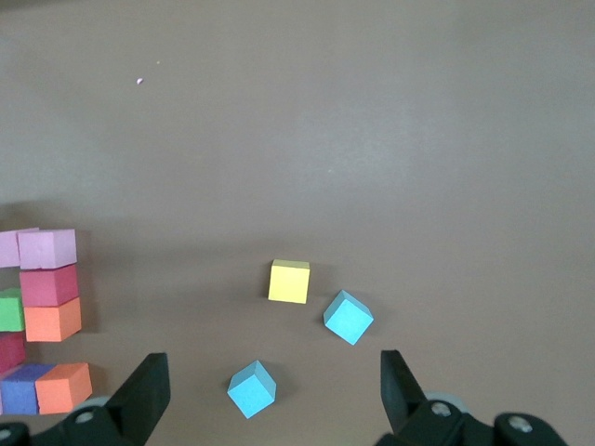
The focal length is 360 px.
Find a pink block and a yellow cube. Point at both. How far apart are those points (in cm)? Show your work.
Pink block: pixel (46, 250), depth ≈ 58.8 cm
Yellow cube: pixel (290, 276), depth ≈ 59.6 cm
Difference across the image ≈ 40.4 cm
Depth difference = 59.6 - 58.8 = 0.8 cm
Total distance = sqrt(difference across the image^2 + depth difference^2) = sqrt(40.4^2 + 0.8^2) = 40.4 cm
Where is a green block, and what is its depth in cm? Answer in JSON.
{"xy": [11, 299], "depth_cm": 60.2}
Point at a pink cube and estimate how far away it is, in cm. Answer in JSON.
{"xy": [9, 239], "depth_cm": 57.7}
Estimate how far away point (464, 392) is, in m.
0.68
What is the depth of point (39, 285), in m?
0.59
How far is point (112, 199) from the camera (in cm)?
64.7
